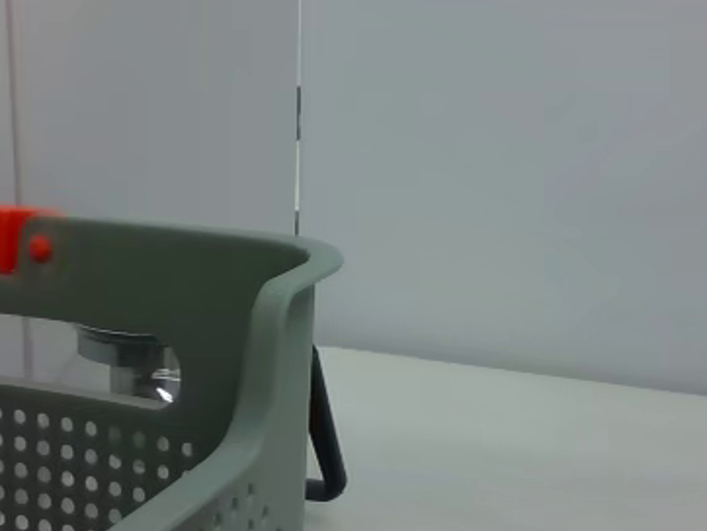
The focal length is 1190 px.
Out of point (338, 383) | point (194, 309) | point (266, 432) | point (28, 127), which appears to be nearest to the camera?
point (266, 432)

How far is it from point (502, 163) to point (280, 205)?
0.602 ft

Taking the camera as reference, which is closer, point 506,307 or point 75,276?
point 75,276

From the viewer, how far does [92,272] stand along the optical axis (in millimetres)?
395

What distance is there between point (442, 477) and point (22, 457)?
1.049 feet

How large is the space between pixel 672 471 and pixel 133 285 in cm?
42.5

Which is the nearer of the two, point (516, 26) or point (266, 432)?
point (266, 432)

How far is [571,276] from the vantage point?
2.930 feet

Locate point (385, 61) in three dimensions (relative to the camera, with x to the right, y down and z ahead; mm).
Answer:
(24, -155, 913)

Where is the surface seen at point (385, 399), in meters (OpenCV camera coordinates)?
(0.022, 0.093, 0.826)

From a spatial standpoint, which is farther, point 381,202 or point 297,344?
point 381,202

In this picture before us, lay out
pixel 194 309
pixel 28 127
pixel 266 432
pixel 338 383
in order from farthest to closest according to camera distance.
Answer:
pixel 338 383, pixel 28 127, pixel 194 309, pixel 266 432

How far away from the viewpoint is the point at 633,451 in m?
0.739

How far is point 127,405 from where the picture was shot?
400 mm

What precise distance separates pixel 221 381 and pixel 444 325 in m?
0.563

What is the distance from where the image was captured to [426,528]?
24.18 inches

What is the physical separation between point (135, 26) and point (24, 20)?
1.173 feet

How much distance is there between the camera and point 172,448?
39.5 centimetres

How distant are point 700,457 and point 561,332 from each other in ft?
0.626

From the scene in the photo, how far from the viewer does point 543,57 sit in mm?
873

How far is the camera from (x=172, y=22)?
960 mm

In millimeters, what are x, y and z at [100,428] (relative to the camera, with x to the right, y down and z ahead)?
(-87, 56, 405)

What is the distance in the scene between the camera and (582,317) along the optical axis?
0.895 m
